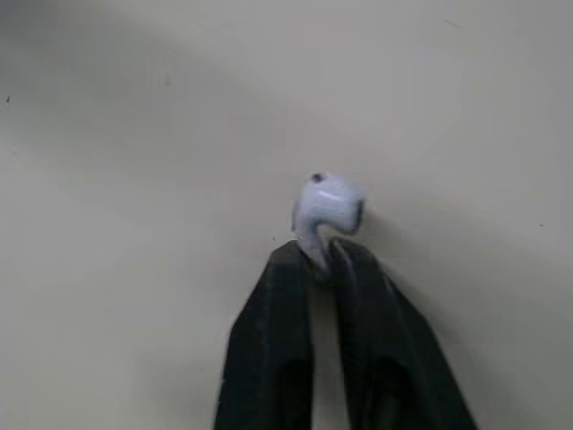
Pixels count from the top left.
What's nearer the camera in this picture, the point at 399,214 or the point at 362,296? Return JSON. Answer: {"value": "point at 362,296"}
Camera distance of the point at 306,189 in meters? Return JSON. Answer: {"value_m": 0.091}
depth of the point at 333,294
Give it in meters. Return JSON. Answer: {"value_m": 0.084}
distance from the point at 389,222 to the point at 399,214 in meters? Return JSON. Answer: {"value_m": 0.004}
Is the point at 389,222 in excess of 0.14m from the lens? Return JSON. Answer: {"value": false}
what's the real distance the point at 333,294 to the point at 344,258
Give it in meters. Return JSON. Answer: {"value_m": 0.010}
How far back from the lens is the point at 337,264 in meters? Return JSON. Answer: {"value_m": 0.080}
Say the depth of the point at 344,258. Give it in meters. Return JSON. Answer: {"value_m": 0.079}
